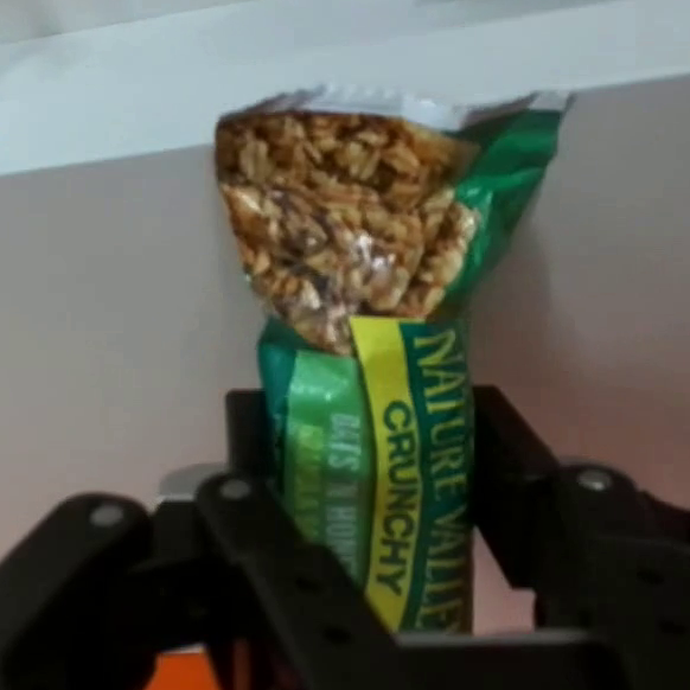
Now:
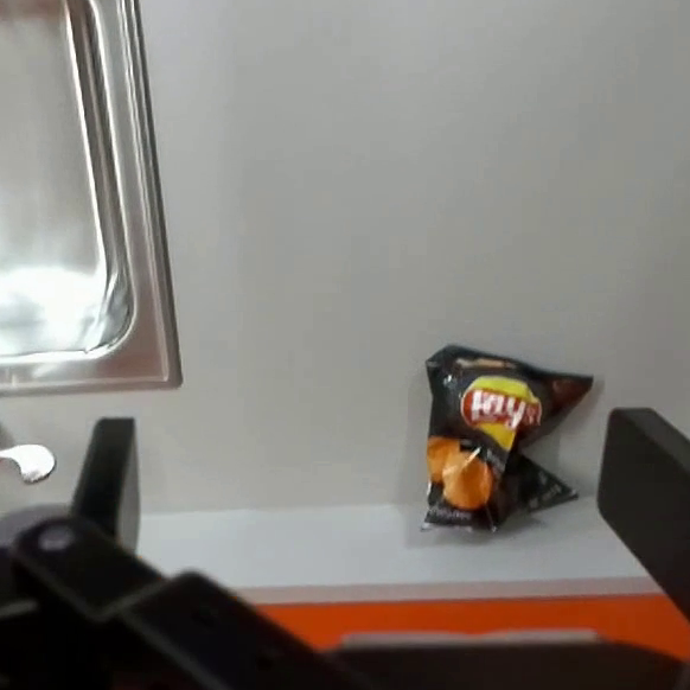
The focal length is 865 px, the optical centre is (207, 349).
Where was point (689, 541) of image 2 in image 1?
on the gripper
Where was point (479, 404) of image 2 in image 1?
out of view
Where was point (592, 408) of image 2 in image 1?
out of view
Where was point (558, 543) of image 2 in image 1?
out of view
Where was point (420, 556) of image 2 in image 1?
[434, 14]
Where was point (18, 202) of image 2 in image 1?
out of view
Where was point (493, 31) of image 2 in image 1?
out of view
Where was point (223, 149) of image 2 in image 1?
out of view
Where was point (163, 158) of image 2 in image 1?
out of view
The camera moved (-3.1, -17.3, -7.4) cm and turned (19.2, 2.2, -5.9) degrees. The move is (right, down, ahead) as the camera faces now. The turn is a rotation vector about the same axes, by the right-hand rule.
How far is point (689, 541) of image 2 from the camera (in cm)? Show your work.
Same point in image 1: it moves with the camera, so can't triangulate
Depth ≈ 13.1 cm
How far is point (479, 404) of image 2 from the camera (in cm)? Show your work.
Same point in image 1: out of view, so can't triangulate
Depth ≈ 66.8 cm
